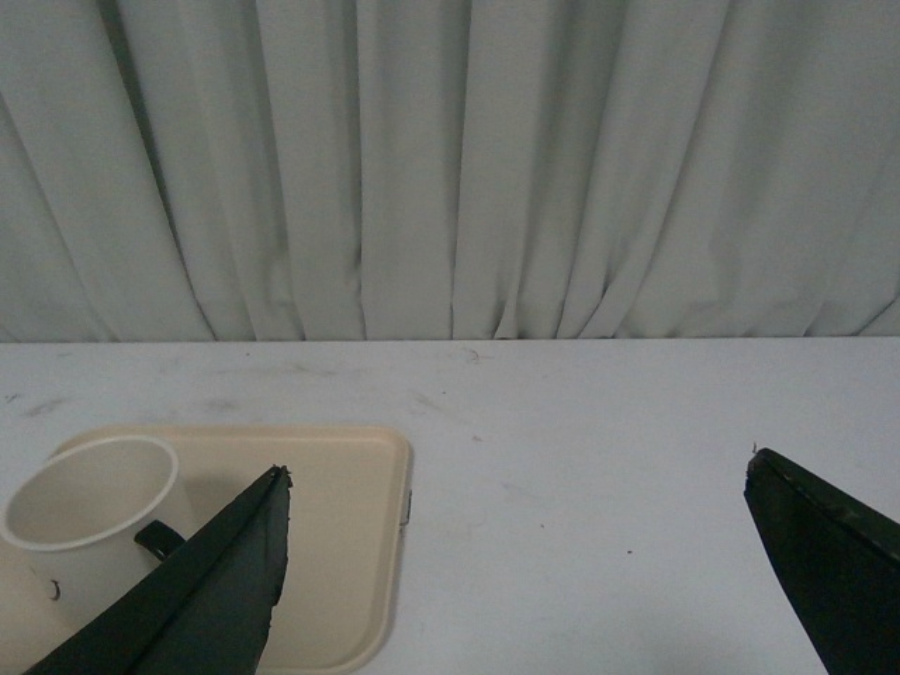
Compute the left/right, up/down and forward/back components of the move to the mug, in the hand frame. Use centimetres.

left: 24.4 centimetres, down: 18.5 centimetres, forward: 16.0 centimetres

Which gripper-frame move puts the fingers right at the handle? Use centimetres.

left: 16.3 centimetres, down: 16.7 centimetres, forward: 12.7 centimetres

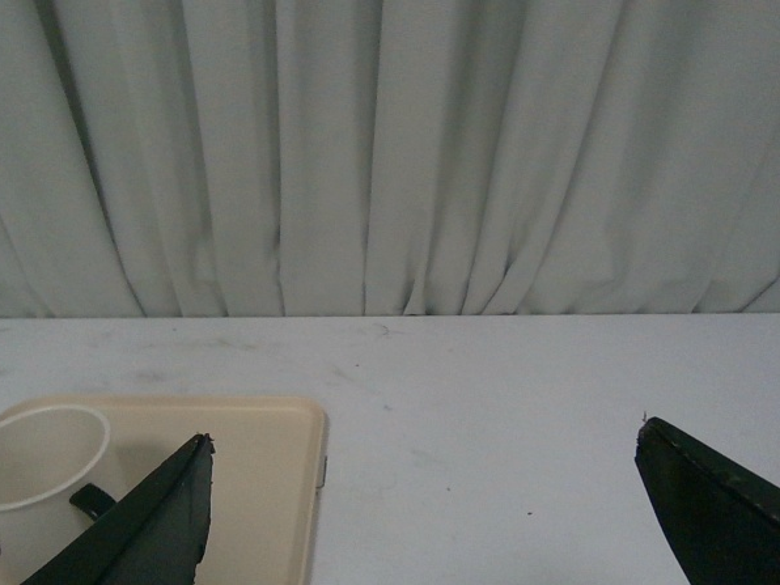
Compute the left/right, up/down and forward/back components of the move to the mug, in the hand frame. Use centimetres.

left: 19.2 centimetres, down: 16.3 centimetres, forward: 11.7 centimetres

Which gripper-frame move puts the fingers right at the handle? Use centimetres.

left: 16.1 centimetres, down: 16.5 centimetres, forward: 12.6 centimetres

